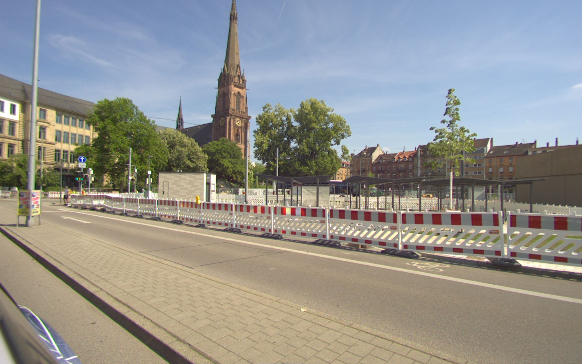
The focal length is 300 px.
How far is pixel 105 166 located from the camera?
59.7 metres

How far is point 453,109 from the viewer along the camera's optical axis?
41.4 feet

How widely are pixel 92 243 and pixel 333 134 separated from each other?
54.6 meters

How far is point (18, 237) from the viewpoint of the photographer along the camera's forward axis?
27.7 feet

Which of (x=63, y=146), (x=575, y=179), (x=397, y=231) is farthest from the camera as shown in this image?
(x=63, y=146)

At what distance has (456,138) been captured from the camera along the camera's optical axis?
12403mm

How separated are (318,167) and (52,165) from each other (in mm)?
59621

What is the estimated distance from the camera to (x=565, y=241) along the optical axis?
12.2 metres

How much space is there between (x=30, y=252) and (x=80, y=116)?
83320mm

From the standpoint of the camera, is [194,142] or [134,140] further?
[194,142]

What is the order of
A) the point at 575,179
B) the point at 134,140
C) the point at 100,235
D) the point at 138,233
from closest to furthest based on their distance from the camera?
1. the point at 100,235
2. the point at 138,233
3. the point at 575,179
4. the point at 134,140

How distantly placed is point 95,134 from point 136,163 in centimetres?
1305

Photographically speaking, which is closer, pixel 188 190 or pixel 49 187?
pixel 188 190

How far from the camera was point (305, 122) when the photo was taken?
63.2 metres

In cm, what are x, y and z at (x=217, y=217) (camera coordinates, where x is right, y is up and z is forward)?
(-408, -209, 1776)

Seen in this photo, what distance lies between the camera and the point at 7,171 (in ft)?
193

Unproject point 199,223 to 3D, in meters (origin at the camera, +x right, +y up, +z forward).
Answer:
(-3.80, -1.82, 13.29)

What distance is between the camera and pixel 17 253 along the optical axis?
23.0ft

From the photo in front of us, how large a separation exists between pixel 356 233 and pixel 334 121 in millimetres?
49759

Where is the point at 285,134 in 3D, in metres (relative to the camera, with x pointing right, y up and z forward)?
(-0.27, 10.13, 67.51)

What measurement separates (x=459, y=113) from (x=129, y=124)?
65312 millimetres

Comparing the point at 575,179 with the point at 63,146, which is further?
the point at 63,146

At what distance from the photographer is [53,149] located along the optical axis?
2695 inches
